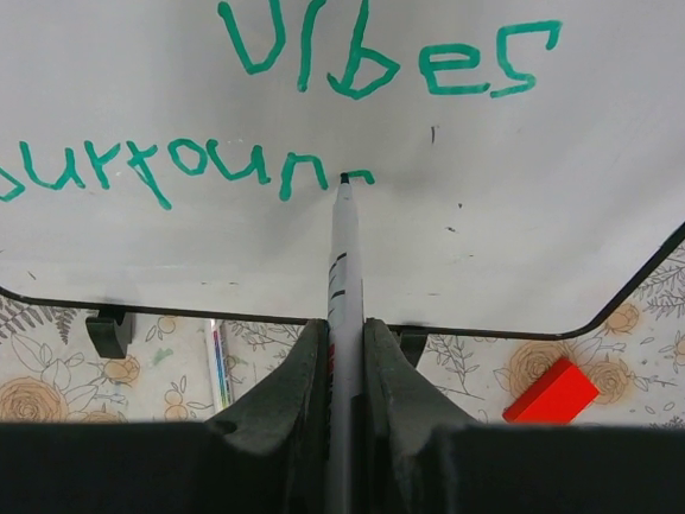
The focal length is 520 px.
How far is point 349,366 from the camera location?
0.12 metres

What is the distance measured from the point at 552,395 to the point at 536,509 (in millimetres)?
285

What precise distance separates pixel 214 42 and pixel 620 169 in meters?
0.14

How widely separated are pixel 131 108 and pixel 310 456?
12.4 centimetres

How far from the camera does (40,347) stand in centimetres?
27.6

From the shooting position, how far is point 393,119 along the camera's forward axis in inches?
6.23

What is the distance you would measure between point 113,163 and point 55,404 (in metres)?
0.17

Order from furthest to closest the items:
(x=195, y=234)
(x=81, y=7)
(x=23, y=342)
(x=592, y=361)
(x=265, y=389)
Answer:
(x=592, y=361) → (x=23, y=342) → (x=195, y=234) → (x=81, y=7) → (x=265, y=389)

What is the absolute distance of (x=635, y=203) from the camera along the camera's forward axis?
0.18 m

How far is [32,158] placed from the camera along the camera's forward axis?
0.17 metres

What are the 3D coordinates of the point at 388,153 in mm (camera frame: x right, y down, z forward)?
(15, -34, 170)

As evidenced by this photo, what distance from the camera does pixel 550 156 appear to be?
16.8 cm

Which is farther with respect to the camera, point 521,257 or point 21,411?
point 21,411

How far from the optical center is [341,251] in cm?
15.0

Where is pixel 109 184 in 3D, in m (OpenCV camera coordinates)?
(-0.083, -0.026, 0.184)

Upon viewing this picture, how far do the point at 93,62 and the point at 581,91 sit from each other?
13.9 centimetres

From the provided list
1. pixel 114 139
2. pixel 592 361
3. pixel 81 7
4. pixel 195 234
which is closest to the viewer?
pixel 81 7

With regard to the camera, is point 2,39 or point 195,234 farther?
point 195,234

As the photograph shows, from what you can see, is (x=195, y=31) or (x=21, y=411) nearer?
(x=195, y=31)

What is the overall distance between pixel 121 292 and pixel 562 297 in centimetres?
20.6

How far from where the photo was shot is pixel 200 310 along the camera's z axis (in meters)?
0.25

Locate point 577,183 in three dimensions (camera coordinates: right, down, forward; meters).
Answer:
(0.082, -0.025, 0.177)

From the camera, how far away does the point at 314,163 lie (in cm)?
17.4
